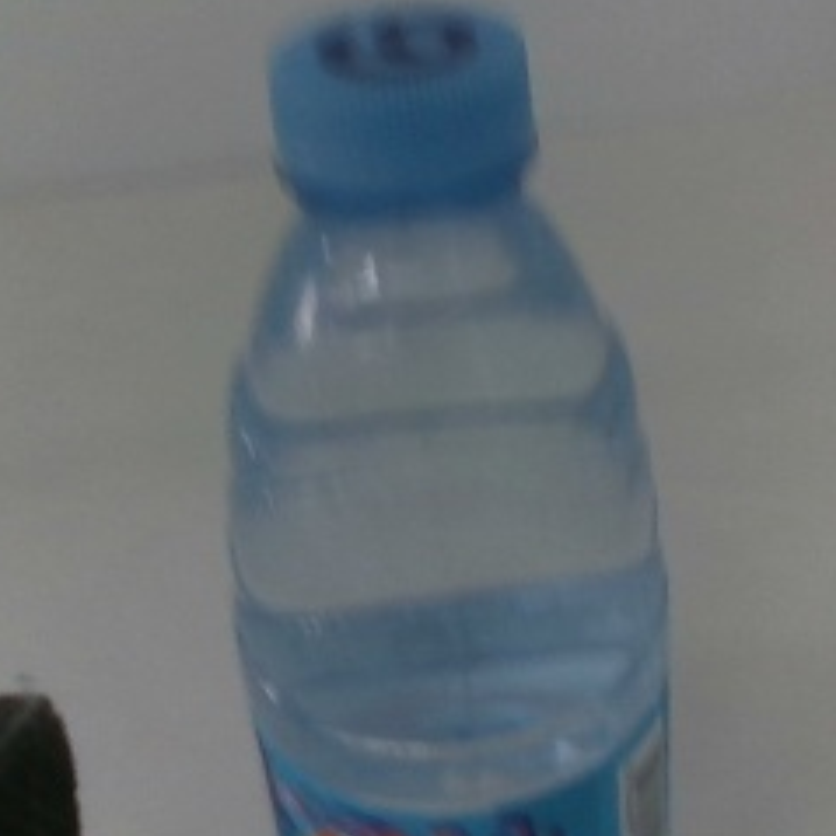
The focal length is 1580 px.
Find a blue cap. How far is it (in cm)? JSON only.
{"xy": [397, 78], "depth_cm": 16.9}
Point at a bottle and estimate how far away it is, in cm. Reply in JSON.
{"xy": [445, 512], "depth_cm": 20.1}
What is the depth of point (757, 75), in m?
0.556
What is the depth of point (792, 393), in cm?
40.9
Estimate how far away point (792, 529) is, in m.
0.363
